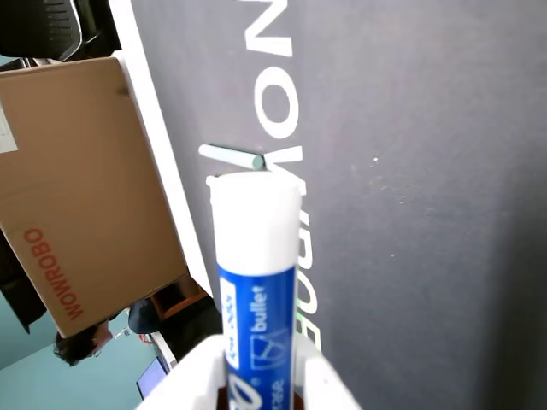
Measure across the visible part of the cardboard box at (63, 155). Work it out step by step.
True span ≈ 39.6 cm
Opposite edges: (35, 67), (115, 313)
Span in the image = sqrt((115 - 35)^2 + (313 - 67)^2) = 259 px
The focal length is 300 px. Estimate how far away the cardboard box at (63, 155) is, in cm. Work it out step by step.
Distance from the camera = focal length * true span / span in the image = 300 * 39.6 / 259 = 45.9 cm
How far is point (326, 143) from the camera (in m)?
0.15
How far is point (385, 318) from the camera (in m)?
0.16
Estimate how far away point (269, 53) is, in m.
0.16
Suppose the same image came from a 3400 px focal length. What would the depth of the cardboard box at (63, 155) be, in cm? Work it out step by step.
Distance from the camera = focal length * true span / span in the image = 3400 * 39.6 / 259 = 519.8 cm
